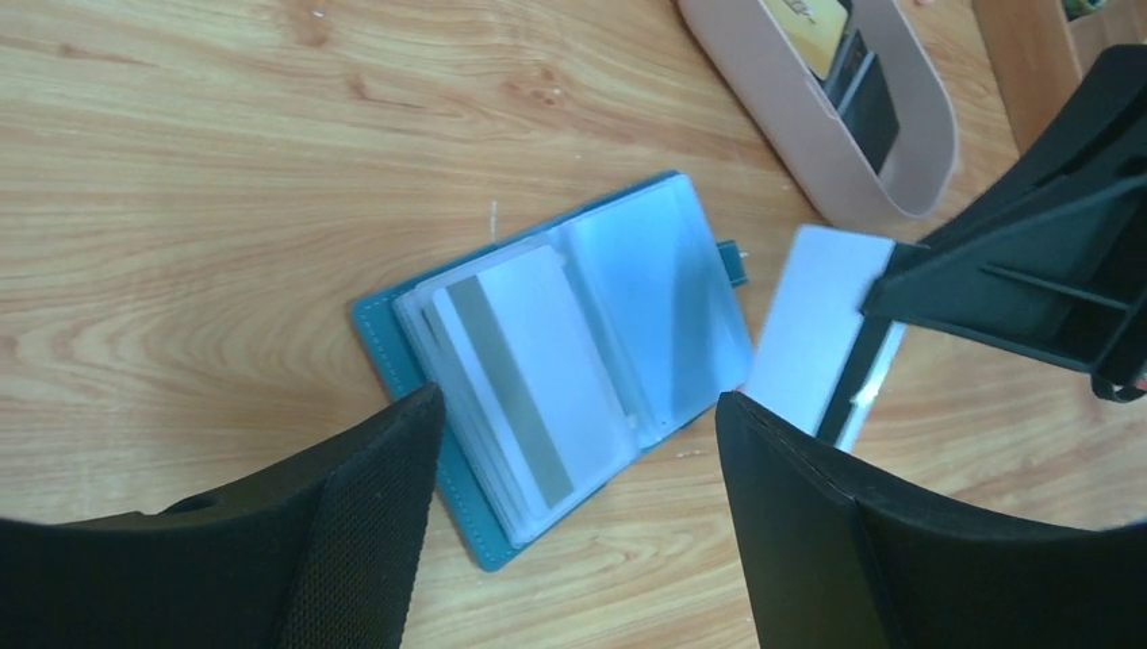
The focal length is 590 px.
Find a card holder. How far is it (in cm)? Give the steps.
Pixel: (575, 334)
Edge pixels: (519, 236), (634, 459)
Size in the image = √((634 − 519)² + (459 − 236)²) = 251 px
Actual size ≈ 9.7 cm
Distance from the camera = focal length × actual size / size in the image = 590 × 9.7 / 251 = 22.8 cm
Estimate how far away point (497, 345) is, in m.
0.202
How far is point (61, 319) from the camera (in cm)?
15.3
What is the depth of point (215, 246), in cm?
17.3
